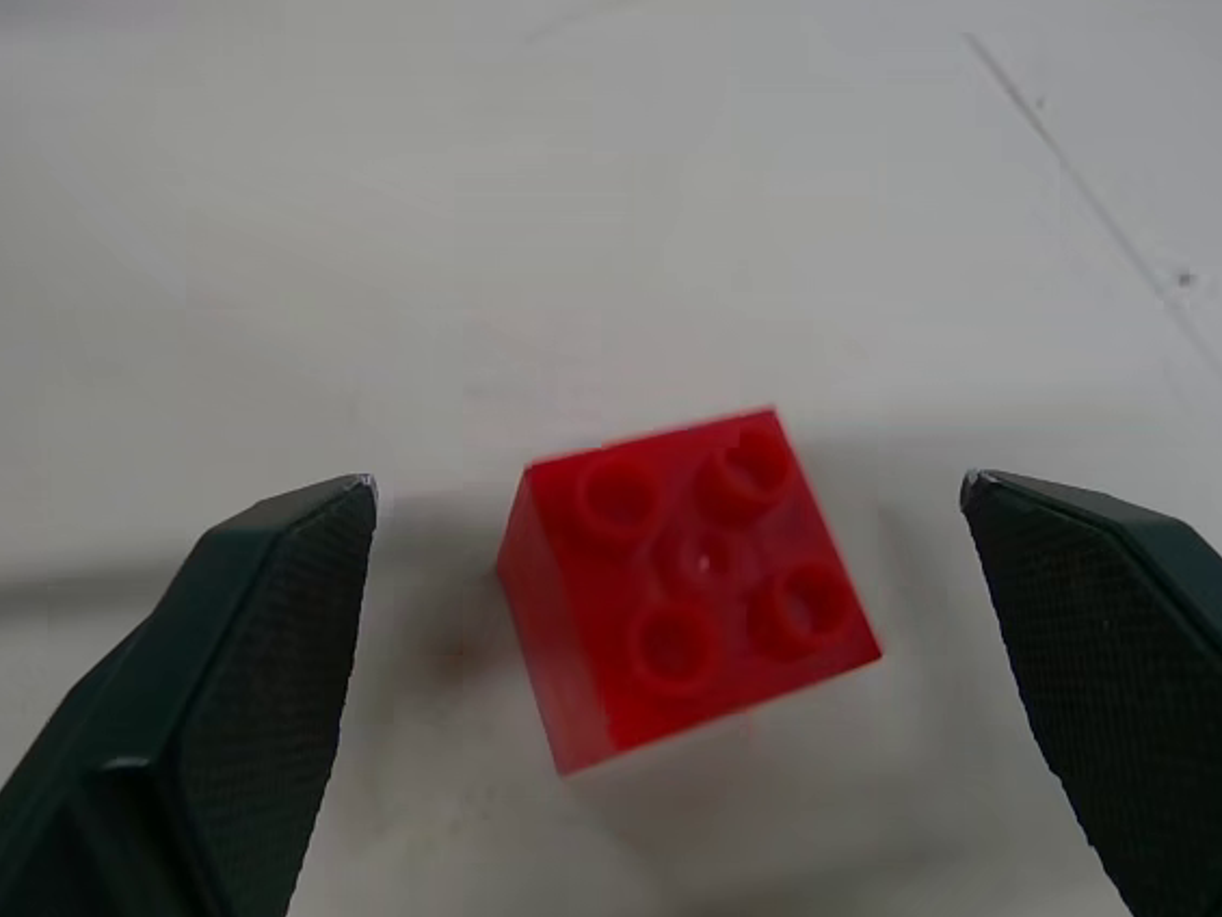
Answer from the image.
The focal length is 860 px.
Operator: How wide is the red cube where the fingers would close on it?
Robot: It's about 0.039 meters across.
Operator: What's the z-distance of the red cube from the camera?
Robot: I'd estimate 0.091 meters.
